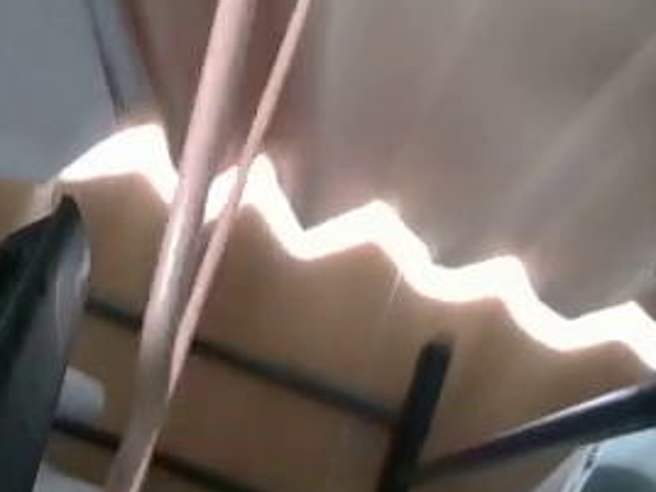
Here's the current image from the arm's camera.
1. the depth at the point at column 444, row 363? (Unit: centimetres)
It's about 106.8 cm away.
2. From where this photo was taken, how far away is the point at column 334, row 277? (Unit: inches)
Somewhere near 43.2 in.
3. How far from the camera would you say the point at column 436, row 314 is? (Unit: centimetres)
It's 109.0 cm away.
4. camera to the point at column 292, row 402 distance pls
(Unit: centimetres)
The depth is 106.1 cm.
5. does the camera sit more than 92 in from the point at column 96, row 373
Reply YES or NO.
NO
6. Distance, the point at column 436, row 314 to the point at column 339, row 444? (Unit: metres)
0.221 m
